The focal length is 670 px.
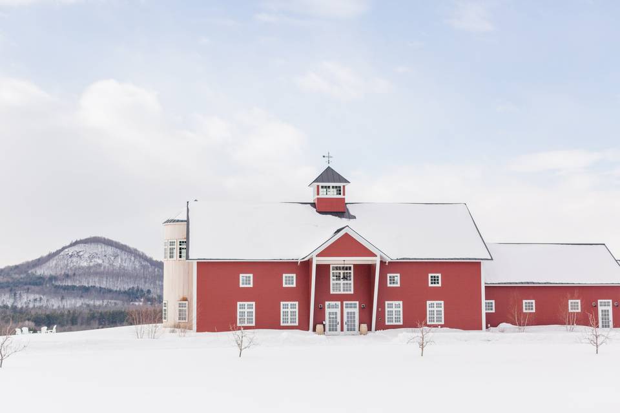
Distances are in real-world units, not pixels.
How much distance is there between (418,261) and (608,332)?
37.3 feet

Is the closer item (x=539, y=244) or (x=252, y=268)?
(x=252, y=268)

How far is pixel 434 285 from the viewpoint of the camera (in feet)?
133

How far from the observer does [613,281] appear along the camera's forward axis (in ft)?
143

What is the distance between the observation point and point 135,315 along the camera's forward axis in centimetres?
4050

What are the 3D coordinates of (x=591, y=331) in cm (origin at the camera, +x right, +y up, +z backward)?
(1625, -720, -3853)

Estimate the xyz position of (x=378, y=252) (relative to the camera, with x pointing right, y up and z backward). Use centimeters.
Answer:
(390, -262, -3791)

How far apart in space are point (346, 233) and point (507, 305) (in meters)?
12.4

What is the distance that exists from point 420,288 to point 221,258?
39.6 ft

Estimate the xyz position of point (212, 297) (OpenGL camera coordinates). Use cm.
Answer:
(-560, -526, -3850)

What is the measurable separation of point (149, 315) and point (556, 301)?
26.2 meters

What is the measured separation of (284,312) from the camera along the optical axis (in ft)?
128

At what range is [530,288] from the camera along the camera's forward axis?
42.9 m

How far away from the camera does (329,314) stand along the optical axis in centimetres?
3950

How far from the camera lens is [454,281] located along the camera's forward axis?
134 ft

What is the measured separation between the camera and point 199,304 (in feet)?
126

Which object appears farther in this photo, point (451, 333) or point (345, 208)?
point (345, 208)

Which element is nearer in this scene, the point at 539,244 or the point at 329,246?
the point at 329,246

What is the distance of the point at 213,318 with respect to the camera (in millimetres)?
38344

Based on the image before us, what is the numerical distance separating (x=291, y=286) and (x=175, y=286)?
25.3ft

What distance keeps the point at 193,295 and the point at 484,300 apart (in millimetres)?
17427
